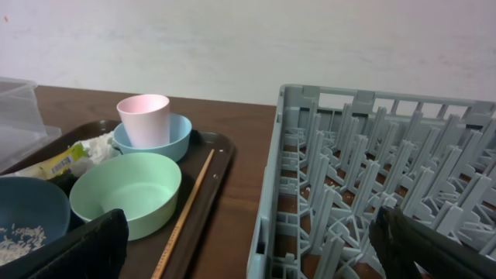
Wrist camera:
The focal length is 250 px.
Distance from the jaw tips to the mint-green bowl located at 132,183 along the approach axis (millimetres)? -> Roughly 211 mm ahead of the tips.
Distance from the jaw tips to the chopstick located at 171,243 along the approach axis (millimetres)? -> Roughly 126 mm ahead of the tips.
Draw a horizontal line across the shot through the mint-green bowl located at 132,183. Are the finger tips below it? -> Yes.
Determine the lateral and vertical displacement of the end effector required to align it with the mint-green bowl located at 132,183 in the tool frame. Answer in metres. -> It's 0.155 m to the left and 0.125 m down in the gripper's frame.
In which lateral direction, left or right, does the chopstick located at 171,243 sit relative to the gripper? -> Should be left.
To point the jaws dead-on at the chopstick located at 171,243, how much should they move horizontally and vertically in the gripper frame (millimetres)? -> To center the chopstick located at 171,243 on the tool axis, the gripper moves 81 mm to the left and 144 mm down.
